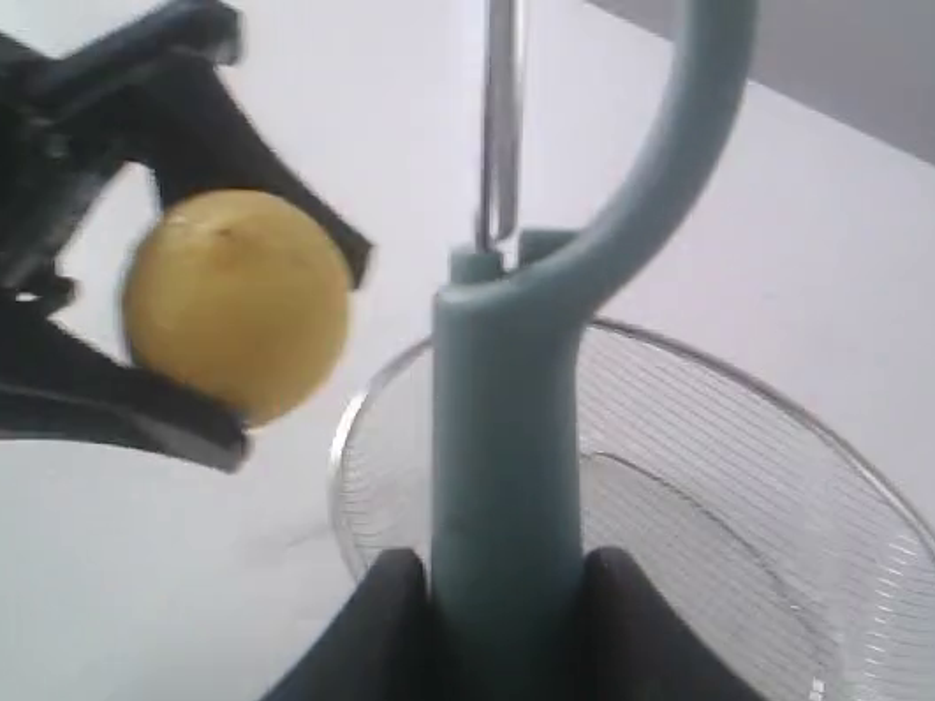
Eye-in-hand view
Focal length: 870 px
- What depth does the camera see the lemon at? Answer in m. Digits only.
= 0.210
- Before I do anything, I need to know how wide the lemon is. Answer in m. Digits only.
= 0.056
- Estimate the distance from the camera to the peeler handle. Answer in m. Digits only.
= 0.101
